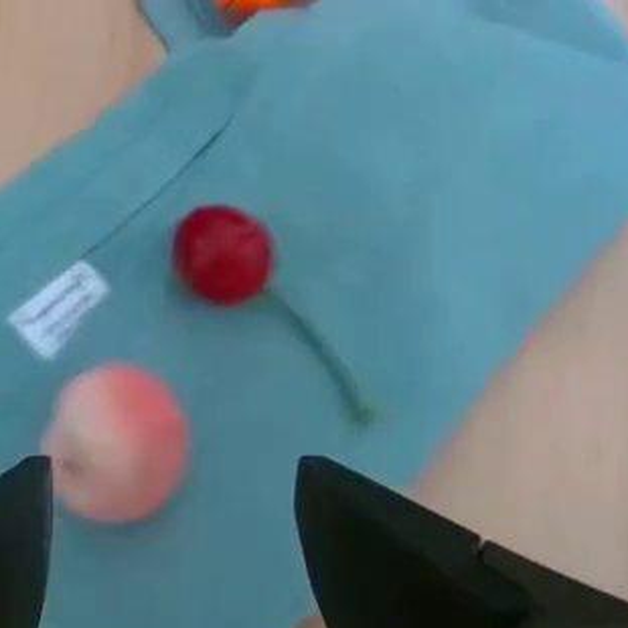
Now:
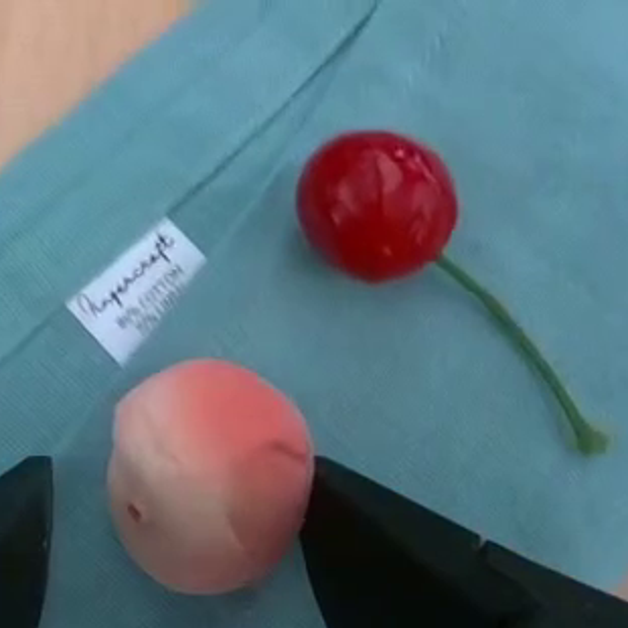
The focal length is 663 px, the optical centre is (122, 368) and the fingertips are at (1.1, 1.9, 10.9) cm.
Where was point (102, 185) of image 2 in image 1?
[36, 234]
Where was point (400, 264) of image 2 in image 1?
[239, 294]
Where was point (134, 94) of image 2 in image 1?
[61, 172]
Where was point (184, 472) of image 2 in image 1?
[106, 442]
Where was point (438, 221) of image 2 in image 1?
[262, 267]
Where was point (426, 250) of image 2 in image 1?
[256, 285]
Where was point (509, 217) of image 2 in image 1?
[314, 266]
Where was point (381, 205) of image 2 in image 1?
[225, 256]
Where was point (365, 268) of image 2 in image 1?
[217, 297]
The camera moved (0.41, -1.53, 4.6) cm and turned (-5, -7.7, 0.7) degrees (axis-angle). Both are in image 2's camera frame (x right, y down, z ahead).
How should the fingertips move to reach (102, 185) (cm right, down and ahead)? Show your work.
Same point in image 1: (36, 234)
Lens distortion: small
With the camera's turn undone = (36, 234) rotated by (5, 7.7, -0.7) degrees = (123, 174)
Disparity in x = 123 - 102 = 21 px
Pixels from centre = 123 - 122 = 1 px
Depth = (focal length · move right - pixels from centre · move ahead) / disparity = (663 · 0.41 - 1 · 4.6) / 21 = (271.83 - 4.6) / 21 = 267.23 / 21 = 12.7 cm
Right of the camera = (x - centre x) · depth / focal length = (102 - 122) · 12.7 / 663 = -0.4 cm
Down from the camera = (y - centre y) · depth / focal length = (185 - 368) · 12.7 / 663 = -3.5 cm
From the fingertips = (right, down, depth) - fingertips = (-0.4, -3.5, 12.7) - (1.1, 1.9, 10.9) = (-1.5, -5.4, 1.8) cm
Would the fingertips close on that exact spot? no
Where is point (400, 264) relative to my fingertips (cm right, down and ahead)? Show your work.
Same point in image 1: (239, 294)
Lens distortion: small
With the camera's turn undone = (239, 294) rotated by (5, 7.7, -0.7) degrees = (335, 229)
Disparity in x = 335 - 400 = -65 px
Pixels from centre = 335 - 122 = 213 px
Depth = (focal length · move right - pixels from centre · move ahead) / disparity = (663 · 0.41 - 213 · 4.6) / (-65) = (271.83 - 979.8) / (-65) = -707.97 / (-65) = 10.9 cm
Right of the camera = (x - centre x) · depth / focal length = (400 - 122) · 10.9 / 663 = 4.6 cm
Down from the camera = (y - centre y) · depth / focal length = (264 - 368) · 10.9 / 663 = -1.7 cm
From the fingertips = (right, down, depth) - fingertips = (4.6, -1.7, 10.9) - (1.1, 1.9, 10.9) = (3.5, -3.6, 0.0) cm
Would the fingertips close on that exact spot? no
